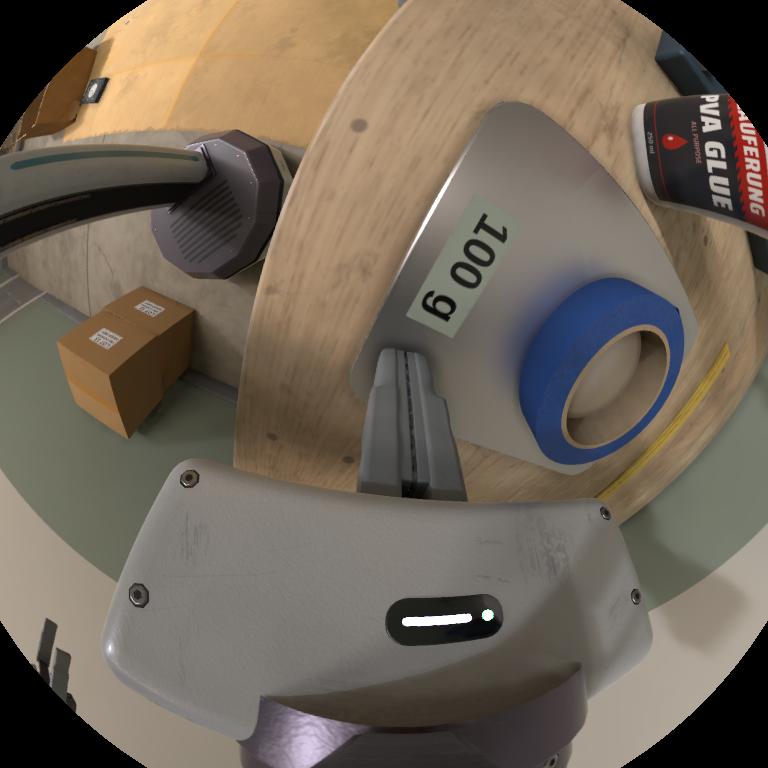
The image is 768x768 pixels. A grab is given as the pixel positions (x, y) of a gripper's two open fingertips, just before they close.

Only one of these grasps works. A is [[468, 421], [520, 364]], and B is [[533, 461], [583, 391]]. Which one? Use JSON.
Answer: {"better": "B", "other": "finger_hits_object"}

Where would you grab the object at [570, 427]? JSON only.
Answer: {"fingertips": [[530, 449], [576, 405]]}

